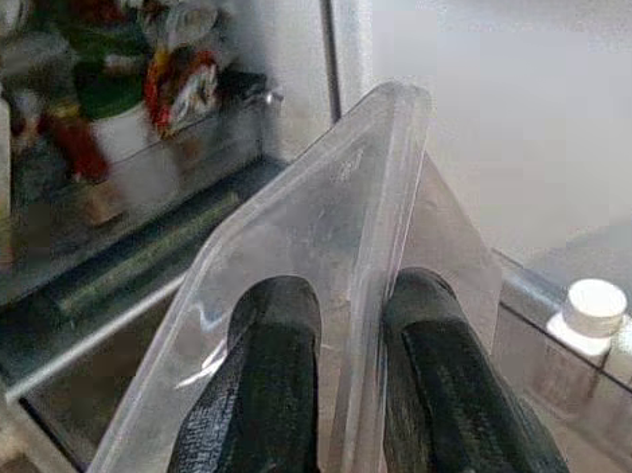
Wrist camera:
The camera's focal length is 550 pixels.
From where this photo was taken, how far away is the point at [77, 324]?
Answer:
Approx. 64.4 cm.
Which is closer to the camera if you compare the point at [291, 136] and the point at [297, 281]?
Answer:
The point at [297, 281].
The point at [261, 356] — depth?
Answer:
Approx. 6.9 cm.
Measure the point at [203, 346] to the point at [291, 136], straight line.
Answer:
Approx. 64.3 cm.
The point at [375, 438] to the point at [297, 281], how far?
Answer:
Approx. 2.8 cm.
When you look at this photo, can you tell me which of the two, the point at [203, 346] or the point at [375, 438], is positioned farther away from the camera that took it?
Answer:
The point at [203, 346].
